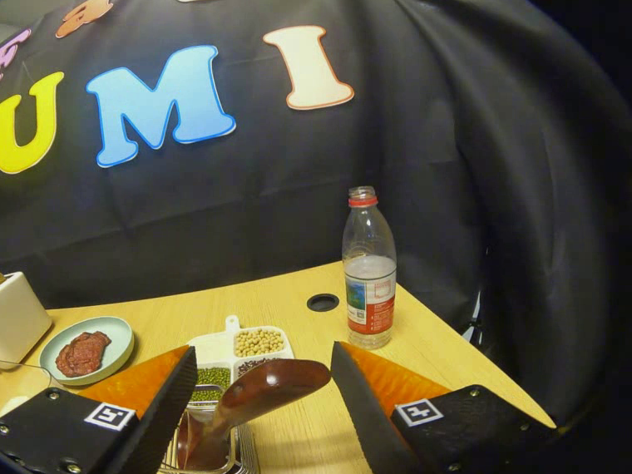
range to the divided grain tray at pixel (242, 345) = 34.5 cm
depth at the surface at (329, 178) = 60.8 cm
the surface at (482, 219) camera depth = 54.9 cm
